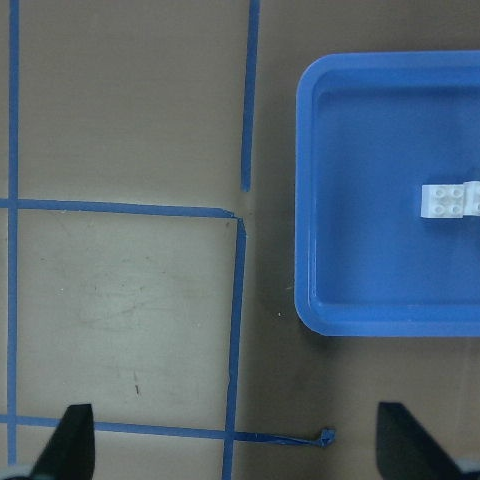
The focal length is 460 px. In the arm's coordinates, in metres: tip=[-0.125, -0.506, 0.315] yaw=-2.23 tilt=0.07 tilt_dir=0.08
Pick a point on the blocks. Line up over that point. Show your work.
Blocks: pixel (464, 199)
Where the gripper would land: (230, 276)
Gap right in the image ≈ 0.225 m
Gap up in the image ≈ 0.074 m
Image right, in the arm's axes = (cos(yaw), sin(yaw)) = (cos(-2.23), sin(-2.23)) = (-0.612, -0.790)
Image up, in the arm's axes = (-sin(yaw), cos(yaw)) = (0.790, -0.612)
Move = gap right · image right + gap up · image up = 0.225 · (-0.612, -0.790) + 0.074 · (0.790, -0.612) = (-0.079, -0.223) m
New position = tip + move = (-0.125, -0.506) + (-0.079, -0.223) = (-0.204, -0.729) m
Distance to move = √((-0.079)² + (-0.223)²) = 0.237 m
Lined up already (within 0.02 m)? 0.237 ≥ 0.02, so no
